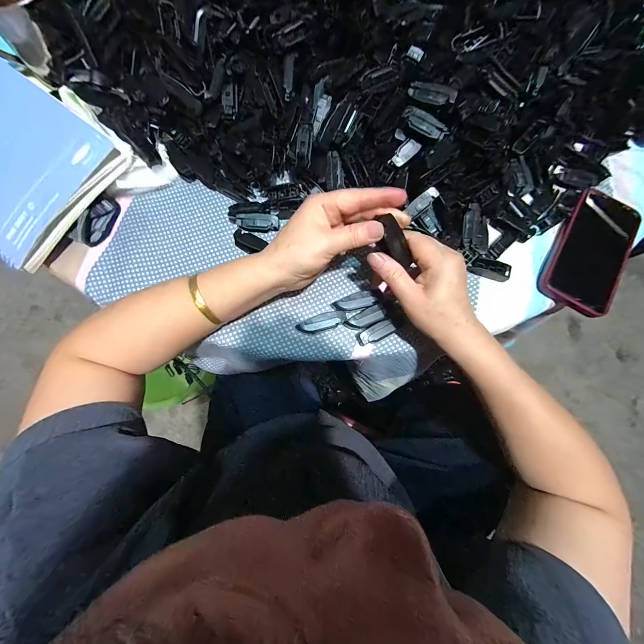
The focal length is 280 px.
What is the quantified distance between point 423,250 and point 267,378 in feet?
1.619

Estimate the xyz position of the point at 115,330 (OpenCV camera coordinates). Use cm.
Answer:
(-19.1, 0.8, 25.5)

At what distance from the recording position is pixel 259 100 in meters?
0.302

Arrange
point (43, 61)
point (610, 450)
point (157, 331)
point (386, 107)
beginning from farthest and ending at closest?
point (610, 450) → point (43, 61) → point (386, 107) → point (157, 331)

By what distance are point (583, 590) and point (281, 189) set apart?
42.9 cm

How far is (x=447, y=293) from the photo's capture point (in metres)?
0.227

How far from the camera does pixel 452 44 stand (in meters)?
0.286

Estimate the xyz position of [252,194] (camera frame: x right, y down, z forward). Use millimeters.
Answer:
(-85, -157, 339)

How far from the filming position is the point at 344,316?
0.300 m

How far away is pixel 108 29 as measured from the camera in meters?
0.306

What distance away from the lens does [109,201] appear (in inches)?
12.70

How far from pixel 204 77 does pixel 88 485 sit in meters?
0.399

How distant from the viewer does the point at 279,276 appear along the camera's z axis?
23.5 cm

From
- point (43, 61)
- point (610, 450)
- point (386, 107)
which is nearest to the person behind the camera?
point (386, 107)

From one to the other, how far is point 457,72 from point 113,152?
37.5cm

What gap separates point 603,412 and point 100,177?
5.346ft

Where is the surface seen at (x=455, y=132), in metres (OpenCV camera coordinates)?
(0.143, -0.203, 0.296)

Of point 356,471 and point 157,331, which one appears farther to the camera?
point 356,471

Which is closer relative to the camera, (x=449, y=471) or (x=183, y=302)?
(x=183, y=302)

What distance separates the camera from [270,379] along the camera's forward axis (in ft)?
2.101

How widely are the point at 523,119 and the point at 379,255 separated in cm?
27.2

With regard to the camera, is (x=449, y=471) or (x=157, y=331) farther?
(x=449, y=471)

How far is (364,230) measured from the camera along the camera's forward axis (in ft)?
0.755
